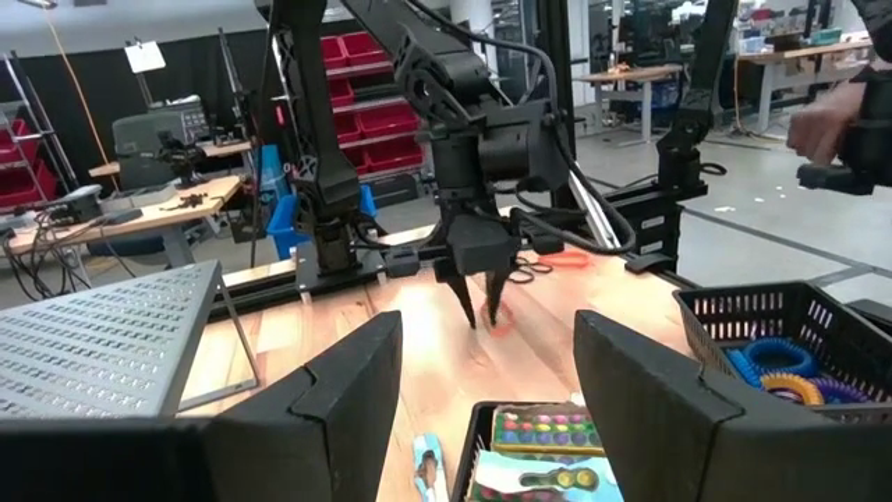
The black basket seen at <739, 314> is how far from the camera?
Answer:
396 millimeters
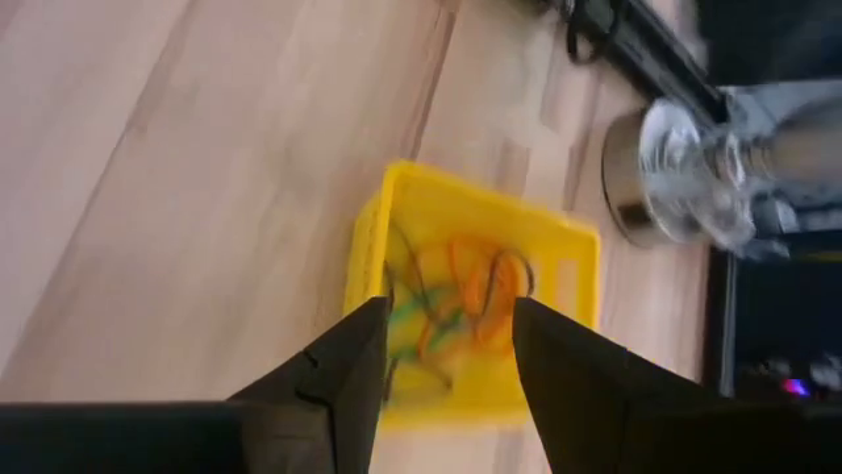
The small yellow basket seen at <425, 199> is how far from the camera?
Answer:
230 millimeters
